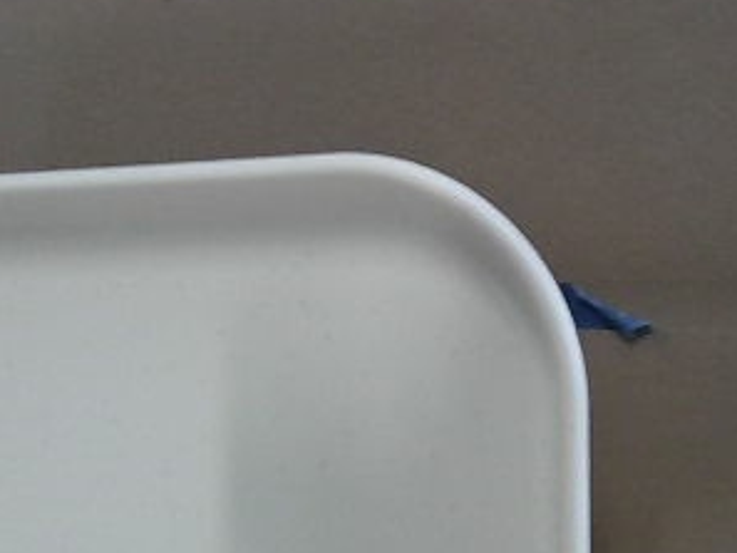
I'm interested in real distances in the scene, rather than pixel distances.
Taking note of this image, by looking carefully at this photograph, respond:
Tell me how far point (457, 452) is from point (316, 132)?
10.3cm

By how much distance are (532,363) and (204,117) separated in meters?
0.128

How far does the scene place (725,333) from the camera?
0.731 feet

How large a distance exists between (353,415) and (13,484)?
6.5cm

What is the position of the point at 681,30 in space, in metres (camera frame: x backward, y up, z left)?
(-0.230, 0.050, -0.063)

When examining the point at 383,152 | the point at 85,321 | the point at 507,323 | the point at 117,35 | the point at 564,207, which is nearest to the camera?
the point at 507,323

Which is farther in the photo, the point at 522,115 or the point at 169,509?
the point at 522,115

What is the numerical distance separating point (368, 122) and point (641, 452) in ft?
0.314

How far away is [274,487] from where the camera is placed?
0.201 m

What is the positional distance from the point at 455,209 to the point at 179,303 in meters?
0.054

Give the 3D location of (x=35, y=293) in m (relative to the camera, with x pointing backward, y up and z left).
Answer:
(-0.217, -0.003, 0.061)

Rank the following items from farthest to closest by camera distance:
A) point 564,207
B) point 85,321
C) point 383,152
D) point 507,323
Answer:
point 383,152, point 564,207, point 85,321, point 507,323

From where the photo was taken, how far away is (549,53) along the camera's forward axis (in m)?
0.243

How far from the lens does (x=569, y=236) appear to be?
0.784 ft

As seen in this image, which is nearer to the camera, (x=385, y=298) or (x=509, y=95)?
(x=385, y=298)

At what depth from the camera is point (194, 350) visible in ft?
0.680

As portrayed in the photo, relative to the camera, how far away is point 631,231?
9.16 inches

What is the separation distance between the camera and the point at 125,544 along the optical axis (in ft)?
0.680

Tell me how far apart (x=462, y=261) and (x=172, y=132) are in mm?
117

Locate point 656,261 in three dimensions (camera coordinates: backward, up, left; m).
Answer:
(-0.230, 0.003, -0.059)

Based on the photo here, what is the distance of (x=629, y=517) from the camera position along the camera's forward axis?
0.756 feet

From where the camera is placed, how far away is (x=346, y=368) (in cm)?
20.0
